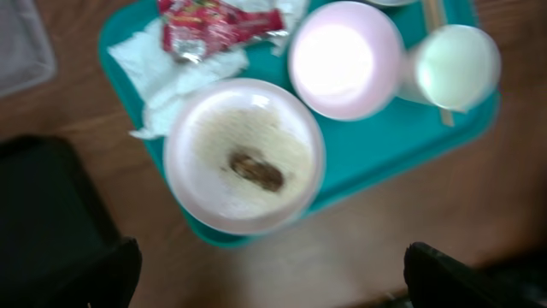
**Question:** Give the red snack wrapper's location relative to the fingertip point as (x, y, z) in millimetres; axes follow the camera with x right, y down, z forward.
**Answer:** -70, -171, 198

